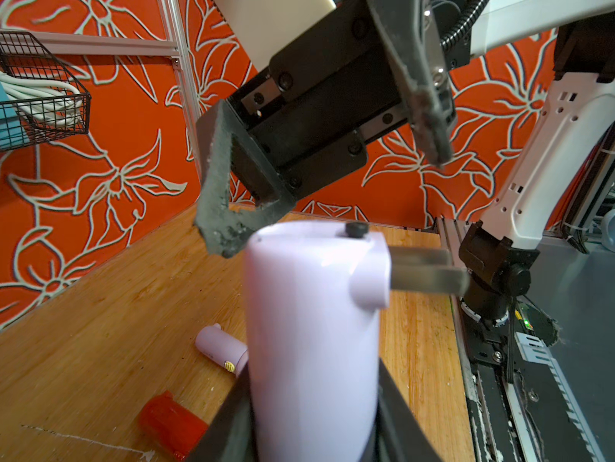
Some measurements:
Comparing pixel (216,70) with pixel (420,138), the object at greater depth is pixel (216,70).
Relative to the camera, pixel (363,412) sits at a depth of 0.067 m.
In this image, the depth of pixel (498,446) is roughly 0.289 m.
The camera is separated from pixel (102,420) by 0.331 m.
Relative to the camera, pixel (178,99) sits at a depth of 0.735 m.
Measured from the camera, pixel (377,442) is 0.073 m away.
